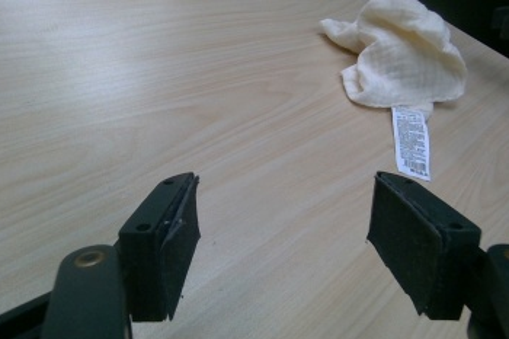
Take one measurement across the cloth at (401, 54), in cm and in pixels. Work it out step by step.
Real size ~ 11.0 cm
Opposite edges: (343, 76), (450, 36)
Size in the image = sqrt((450 - 343)**2 + (76 - 36)**2) = 114 px
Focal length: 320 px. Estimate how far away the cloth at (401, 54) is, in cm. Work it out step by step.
Distance from the camera = focal length * real size / size in the image = 320 * 11.0 / 114 = 30.9 cm
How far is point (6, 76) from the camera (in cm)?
20.5
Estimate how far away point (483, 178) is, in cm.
26.9
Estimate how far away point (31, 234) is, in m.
0.150
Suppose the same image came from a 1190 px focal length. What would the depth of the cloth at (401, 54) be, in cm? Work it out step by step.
Distance from the camera = focal length * real size / size in the image = 1190 * 11.0 / 114 = 114.8 cm
